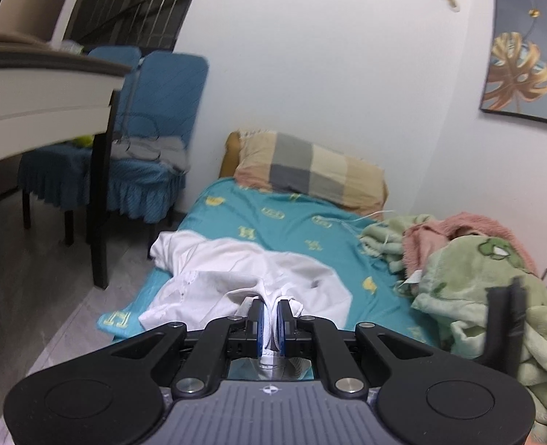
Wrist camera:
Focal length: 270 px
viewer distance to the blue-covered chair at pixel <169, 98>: 118 cm
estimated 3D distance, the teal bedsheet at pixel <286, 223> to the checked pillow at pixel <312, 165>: 42 cm
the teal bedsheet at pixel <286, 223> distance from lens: 83 cm
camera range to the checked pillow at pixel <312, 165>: 114 cm
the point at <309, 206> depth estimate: 101 cm
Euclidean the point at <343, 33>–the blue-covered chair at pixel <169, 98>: 95 cm
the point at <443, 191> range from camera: 125 cm
